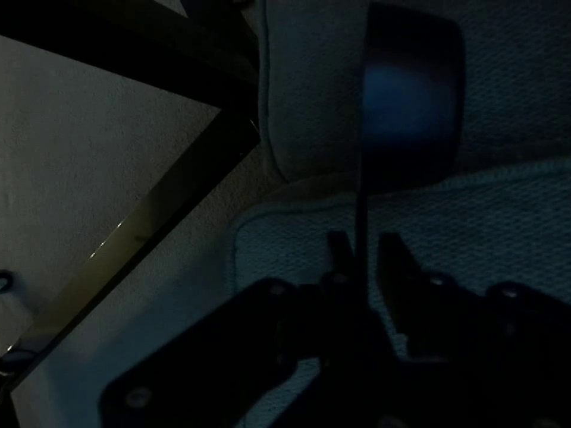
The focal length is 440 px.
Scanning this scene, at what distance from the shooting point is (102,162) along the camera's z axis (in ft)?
3.813

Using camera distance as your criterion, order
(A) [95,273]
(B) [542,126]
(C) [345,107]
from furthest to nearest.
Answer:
(A) [95,273] → (C) [345,107] → (B) [542,126]

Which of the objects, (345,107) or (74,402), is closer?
(345,107)

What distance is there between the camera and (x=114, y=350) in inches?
41.26

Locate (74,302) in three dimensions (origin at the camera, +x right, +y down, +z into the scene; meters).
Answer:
(-0.488, 0.204, 1.002)

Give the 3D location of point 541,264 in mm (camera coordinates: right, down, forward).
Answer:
(103, 21, 178)

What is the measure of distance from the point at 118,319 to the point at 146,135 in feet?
1.477

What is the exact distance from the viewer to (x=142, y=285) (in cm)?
99.6

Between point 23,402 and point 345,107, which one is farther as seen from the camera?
point 23,402

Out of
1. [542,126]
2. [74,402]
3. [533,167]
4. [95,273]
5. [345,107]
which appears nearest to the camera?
[533,167]

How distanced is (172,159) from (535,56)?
90.4 cm

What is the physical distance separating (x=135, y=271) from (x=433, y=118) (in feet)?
3.106

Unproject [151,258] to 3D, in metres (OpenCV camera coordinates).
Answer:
(-0.300, 0.100, 0.973)

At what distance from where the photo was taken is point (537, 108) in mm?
205

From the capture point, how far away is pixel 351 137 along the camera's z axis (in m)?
0.252

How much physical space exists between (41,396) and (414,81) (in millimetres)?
1434

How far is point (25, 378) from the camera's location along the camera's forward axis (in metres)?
1.241

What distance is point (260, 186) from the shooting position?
80.5 centimetres

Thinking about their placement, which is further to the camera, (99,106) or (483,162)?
(99,106)

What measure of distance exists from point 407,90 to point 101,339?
3.641ft

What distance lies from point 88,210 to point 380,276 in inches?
46.28

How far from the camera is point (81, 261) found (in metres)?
1.209

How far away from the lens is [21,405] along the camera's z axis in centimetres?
131.5
